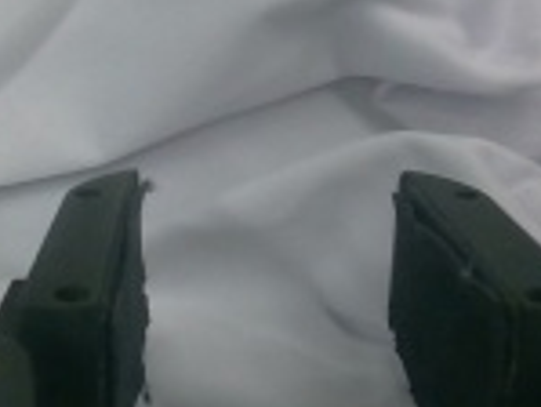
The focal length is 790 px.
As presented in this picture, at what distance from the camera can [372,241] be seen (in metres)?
0.130

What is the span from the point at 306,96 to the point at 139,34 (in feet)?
0.113

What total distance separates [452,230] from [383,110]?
0.065 m

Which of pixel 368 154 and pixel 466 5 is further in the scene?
pixel 466 5

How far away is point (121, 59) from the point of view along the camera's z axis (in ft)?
0.475

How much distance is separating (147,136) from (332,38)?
0.039 metres

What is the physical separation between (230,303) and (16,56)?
0.215 ft

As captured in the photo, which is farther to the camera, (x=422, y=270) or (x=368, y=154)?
(x=368, y=154)

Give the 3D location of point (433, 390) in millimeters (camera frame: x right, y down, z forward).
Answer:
(18, 21, 91)

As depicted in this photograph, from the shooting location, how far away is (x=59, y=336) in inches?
2.84

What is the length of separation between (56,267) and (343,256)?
0.060 meters

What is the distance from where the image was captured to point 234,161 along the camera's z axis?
5.75 inches

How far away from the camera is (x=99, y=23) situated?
0.149 metres

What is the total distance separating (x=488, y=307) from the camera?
78mm

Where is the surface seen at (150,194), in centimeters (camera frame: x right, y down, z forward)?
(-2.2, -0.2, 14.1)

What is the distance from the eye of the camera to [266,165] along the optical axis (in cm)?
14.5

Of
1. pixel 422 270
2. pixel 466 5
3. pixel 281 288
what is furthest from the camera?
pixel 466 5

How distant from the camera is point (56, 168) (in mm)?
139

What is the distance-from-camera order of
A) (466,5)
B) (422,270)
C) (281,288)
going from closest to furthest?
(422,270)
(281,288)
(466,5)

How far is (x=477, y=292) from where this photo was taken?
0.081m

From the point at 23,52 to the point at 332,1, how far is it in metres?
0.060

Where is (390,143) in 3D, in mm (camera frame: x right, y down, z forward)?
(20, -10, 133)

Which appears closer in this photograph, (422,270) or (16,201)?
(422,270)
